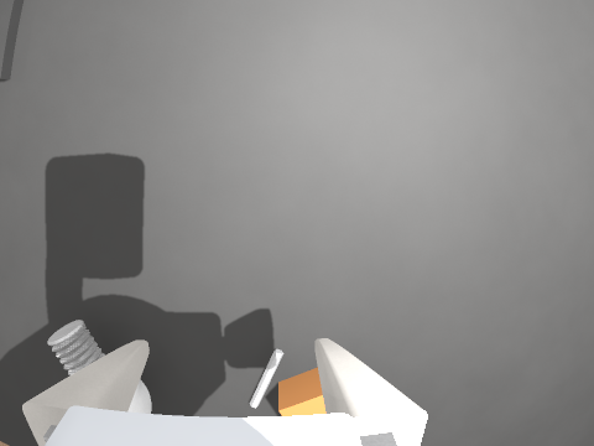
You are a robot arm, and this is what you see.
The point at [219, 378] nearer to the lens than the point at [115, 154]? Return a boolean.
false

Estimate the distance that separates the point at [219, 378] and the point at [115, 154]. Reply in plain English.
roughly 14.4 centimetres

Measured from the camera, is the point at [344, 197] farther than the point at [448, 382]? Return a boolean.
false

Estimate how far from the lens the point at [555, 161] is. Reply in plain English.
Roughly 19.1 centimetres.

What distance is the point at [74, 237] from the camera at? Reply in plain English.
Roughly 18.5 centimetres.

